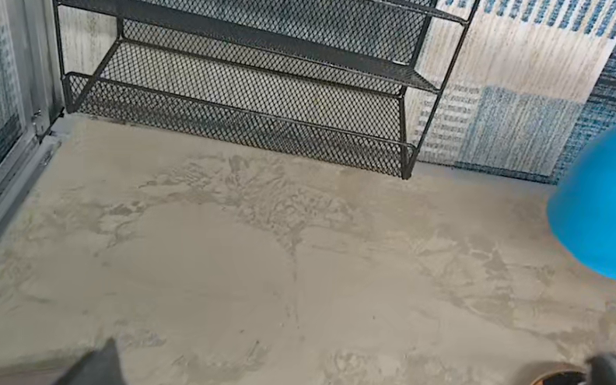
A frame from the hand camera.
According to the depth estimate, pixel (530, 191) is 64.3 cm from the camera.
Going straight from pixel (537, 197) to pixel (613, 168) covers 30.9 cm.
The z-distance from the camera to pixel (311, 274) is 51.7 cm.
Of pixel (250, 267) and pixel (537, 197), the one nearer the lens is pixel (250, 267).
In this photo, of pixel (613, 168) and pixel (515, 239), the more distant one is pixel (515, 239).
